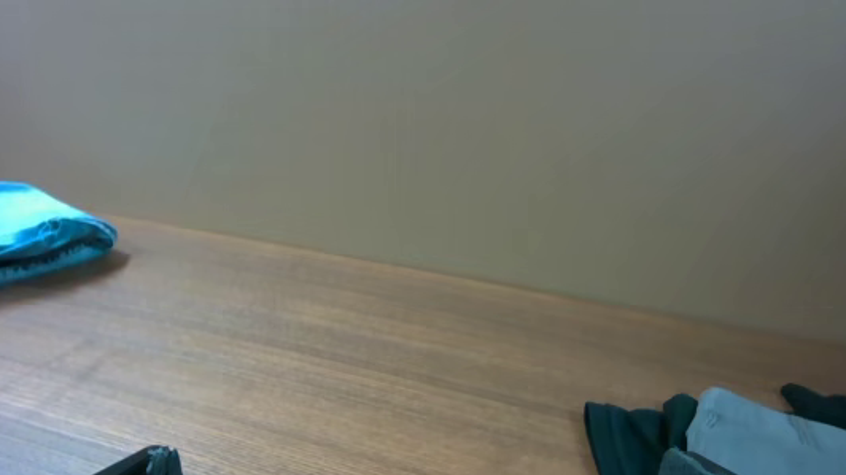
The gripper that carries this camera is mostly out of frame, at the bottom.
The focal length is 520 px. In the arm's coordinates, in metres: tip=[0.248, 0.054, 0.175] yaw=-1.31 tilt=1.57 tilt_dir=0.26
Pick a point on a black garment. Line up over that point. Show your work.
Black garment: at (633, 436)
Spot straight below the gripper: below the picture
Offset right in the picture: about 0.168 m
Offset up in the picture: about 0.221 m
Picture right, in the arm's axes = (cos(yaw), sin(yaw)) = (cos(-1.31), sin(-1.31)) = (0.258, -0.966)
Picture up, in the arm's axes = (-sin(yaw), cos(yaw)) = (0.966, 0.258)
Move = offset right * picture right + offset up * picture up = 0.168 * (0.258, -0.966) + 0.221 * (0.966, 0.258) = (0.257, -0.105) m
New position = tip + move = (0.248, 0.054) + (0.257, -0.105) = (0.505, -0.051) m
Distance to move = sqrt(0.257^2 + (-0.105)^2) = 0.278 m
Lined up before the move (within 0.02 m)? 0.278 >= 0.02, so no
